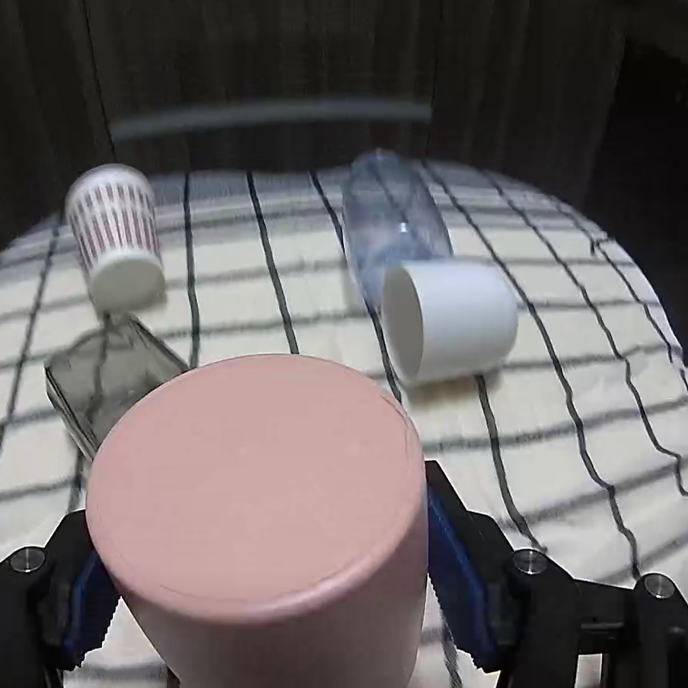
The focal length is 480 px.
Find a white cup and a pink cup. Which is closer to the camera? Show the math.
White cup: pixel (448, 313), depth ≈ 23.1 cm
Pink cup: pixel (255, 501), depth ≈ 7.1 cm
Depths: 7.1 < 23.1
Closer to the camera: pink cup
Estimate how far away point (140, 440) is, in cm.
8.3
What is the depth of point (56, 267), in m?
0.370
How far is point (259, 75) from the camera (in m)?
0.725
